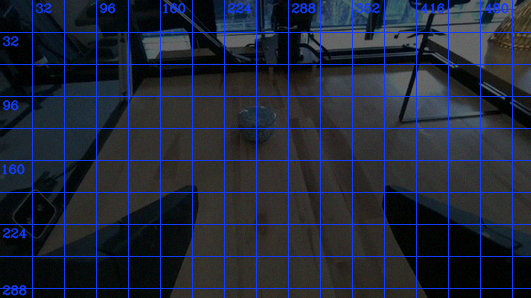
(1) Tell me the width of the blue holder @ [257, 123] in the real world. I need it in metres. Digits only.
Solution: 0.063
